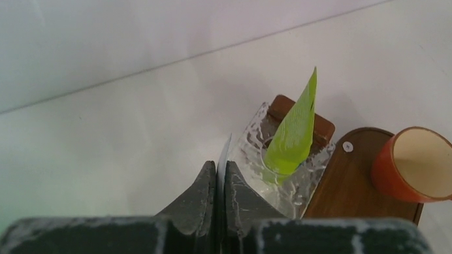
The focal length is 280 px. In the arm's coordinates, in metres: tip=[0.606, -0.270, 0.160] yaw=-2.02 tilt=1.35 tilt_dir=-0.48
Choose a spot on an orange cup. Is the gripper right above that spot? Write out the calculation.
Orange cup: pixel (417, 170)
Going straight down, the gripper lands at: (206, 215)
Offset right in the picture ≈ 0.175 m
Offset up in the picture ≈ 0.027 m
Picture right, in the arm's axes = (cos(yaw), sin(yaw)) = (cos(-2.02), sin(-2.02)) = (-0.434, -0.901)
Picture up, in the arm's axes = (-sin(yaw), cos(yaw)) = (0.901, -0.434)
Move = offset right * picture right + offset up * picture up = 0.175 * (-0.434, -0.901) + 0.027 * (0.901, -0.434) = (-0.052, -0.169) m
Target = tip + move = (0.606, -0.270) + (-0.052, -0.169) = (0.554, -0.439) m
Distance to move = sqrt((-0.052)^2 + (-0.169)^2) = 0.177 m
Lined up (within 0.02 m)? 0.177 >= 0.02, so no
